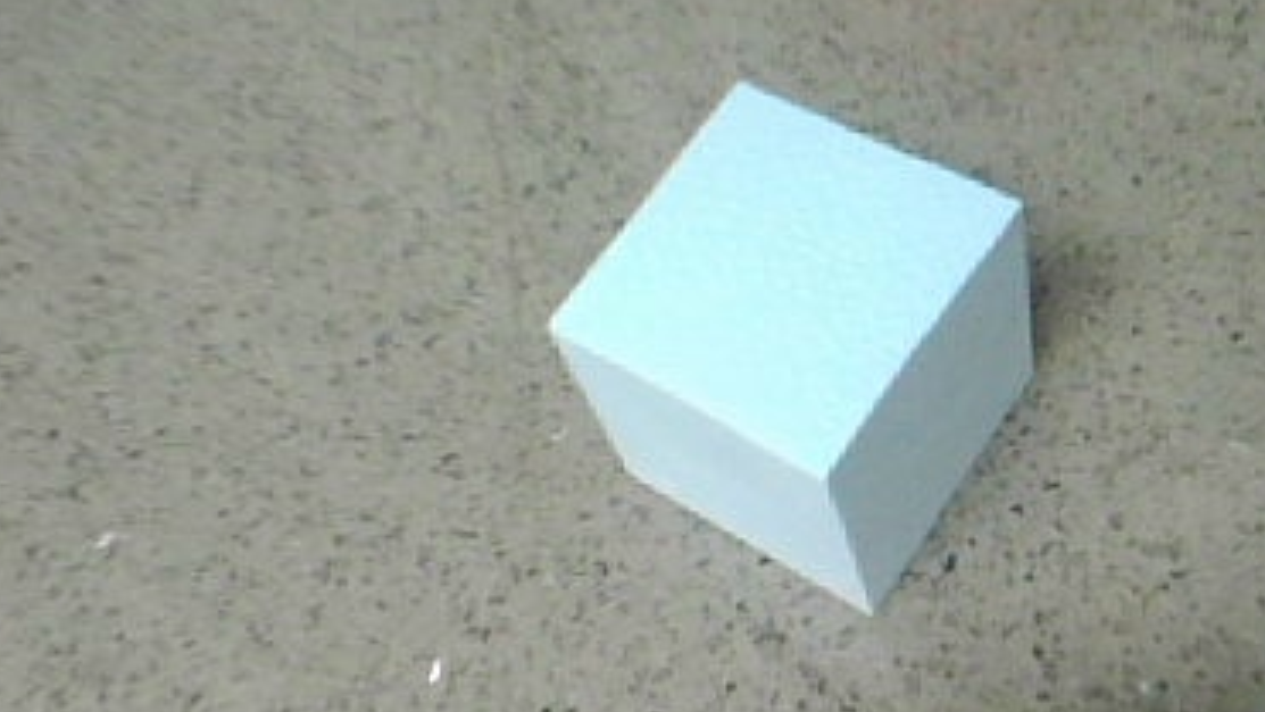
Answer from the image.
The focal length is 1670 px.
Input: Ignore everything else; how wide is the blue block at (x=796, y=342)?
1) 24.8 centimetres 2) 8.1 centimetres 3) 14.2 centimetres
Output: 2
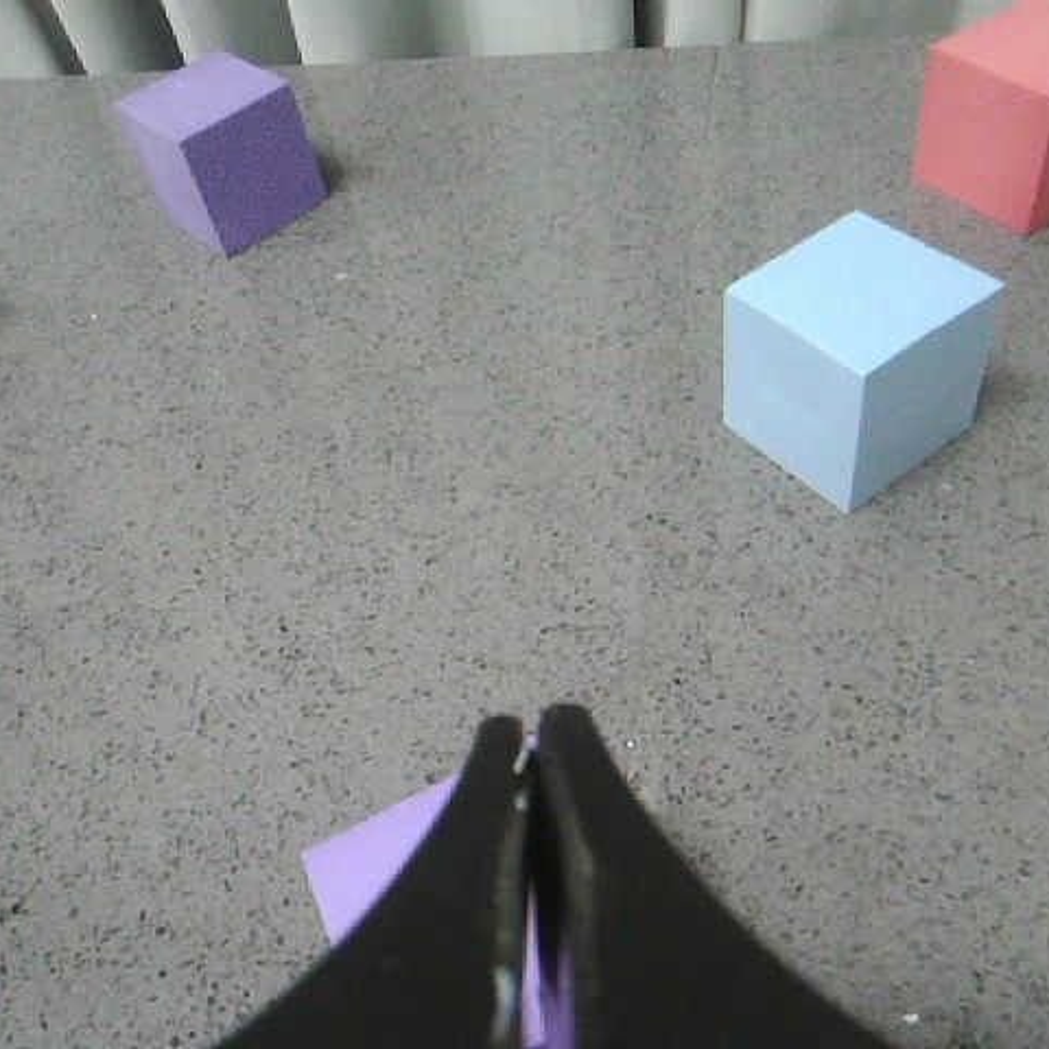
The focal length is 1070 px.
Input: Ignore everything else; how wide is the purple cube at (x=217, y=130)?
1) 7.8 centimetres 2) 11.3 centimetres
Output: 1
